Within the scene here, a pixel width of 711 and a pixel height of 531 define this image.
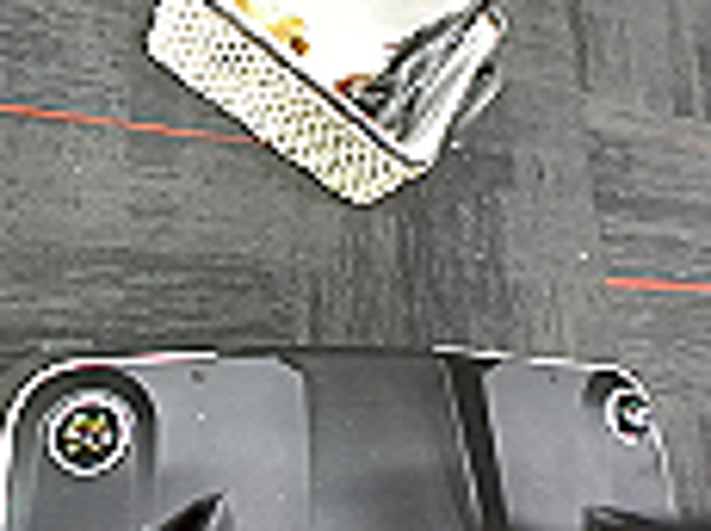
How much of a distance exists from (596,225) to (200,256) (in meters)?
0.76

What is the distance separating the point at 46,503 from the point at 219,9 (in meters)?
0.53

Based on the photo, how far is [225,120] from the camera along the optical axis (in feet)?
2.57

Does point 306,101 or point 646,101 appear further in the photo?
point 646,101

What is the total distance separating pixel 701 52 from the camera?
1407 mm

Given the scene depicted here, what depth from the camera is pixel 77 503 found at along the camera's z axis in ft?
1.16

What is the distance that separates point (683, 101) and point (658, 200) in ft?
0.94

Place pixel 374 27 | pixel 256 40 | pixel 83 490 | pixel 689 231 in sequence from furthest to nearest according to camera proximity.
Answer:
pixel 689 231 > pixel 374 27 > pixel 256 40 > pixel 83 490

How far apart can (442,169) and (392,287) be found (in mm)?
235

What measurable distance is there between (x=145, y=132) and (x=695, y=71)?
4.194 feet

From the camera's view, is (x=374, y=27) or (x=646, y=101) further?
(x=646, y=101)

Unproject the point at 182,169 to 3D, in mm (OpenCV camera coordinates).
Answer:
(-235, -130, 737)

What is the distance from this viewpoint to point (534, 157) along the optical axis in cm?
106.5

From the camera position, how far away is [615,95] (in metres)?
1.22

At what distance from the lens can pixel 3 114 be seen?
0.64 m

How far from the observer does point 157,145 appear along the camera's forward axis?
728mm

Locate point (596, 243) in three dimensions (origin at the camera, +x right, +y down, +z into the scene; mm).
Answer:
(450, -39, 1089)

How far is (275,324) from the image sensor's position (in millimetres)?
754

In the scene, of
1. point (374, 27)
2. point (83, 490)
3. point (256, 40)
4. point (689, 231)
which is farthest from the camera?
point (689, 231)

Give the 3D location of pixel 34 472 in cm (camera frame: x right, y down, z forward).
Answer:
(-21.6, 13.9, 34.7)

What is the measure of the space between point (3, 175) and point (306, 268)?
0.40 m

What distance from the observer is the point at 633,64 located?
1268 mm

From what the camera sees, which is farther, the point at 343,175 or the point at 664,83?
the point at 664,83
